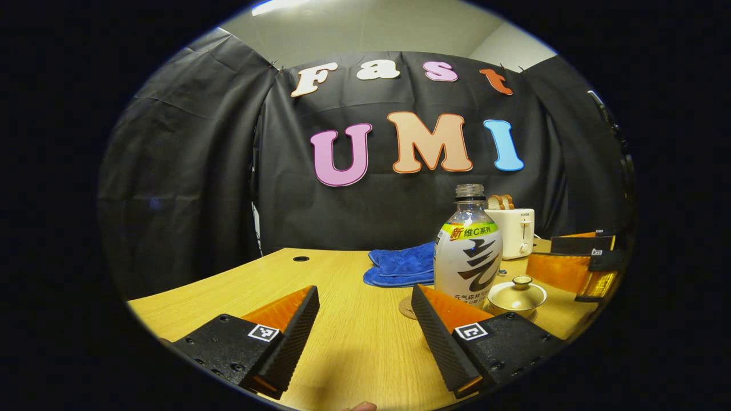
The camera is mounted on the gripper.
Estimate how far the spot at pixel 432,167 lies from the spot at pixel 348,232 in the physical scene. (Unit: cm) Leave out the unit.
43.8

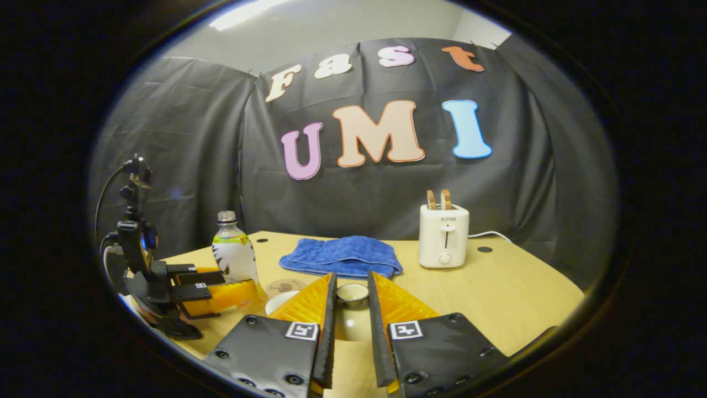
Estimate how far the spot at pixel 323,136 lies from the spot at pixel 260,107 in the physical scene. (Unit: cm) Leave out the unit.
72.1

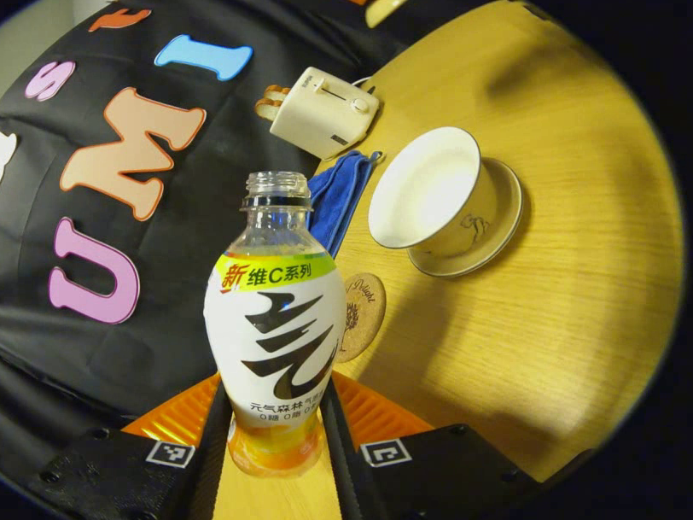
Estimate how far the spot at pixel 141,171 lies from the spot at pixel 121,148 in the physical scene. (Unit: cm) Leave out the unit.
9.9

